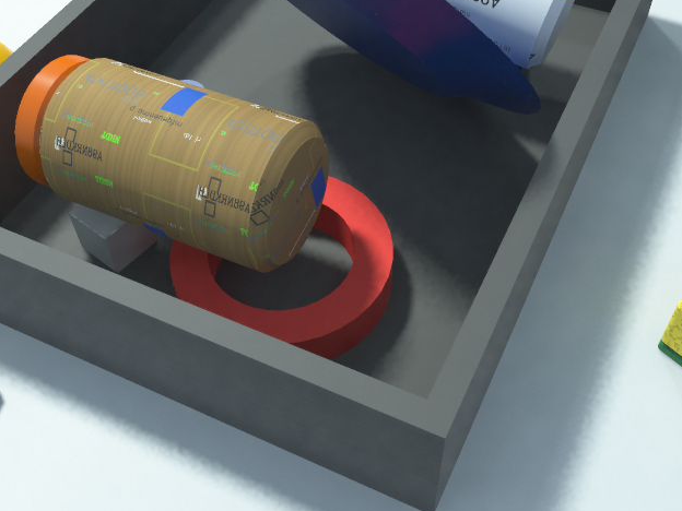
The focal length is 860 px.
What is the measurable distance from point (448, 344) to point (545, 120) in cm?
17.9

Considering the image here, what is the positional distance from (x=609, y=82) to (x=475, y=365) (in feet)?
0.719

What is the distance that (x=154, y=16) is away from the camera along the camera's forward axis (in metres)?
0.562

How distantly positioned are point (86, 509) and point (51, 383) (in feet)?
0.234

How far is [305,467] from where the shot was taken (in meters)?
0.396

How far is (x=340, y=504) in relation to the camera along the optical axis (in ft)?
1.262

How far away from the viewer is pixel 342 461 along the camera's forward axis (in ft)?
1.250

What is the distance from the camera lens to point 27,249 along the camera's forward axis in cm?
38.4

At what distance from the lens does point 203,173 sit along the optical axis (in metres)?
0.377

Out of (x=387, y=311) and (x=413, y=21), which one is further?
(x=387, y=311)

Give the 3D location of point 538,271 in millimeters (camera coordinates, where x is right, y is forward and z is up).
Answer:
(106, 464, -9)

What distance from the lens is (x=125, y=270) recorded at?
0.467 meters

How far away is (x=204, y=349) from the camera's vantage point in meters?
0.360

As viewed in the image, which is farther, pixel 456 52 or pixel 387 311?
pixel 387 311

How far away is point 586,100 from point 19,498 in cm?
33.4

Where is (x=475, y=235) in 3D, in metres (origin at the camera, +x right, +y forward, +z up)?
(0.075, 0.477, 0.011)
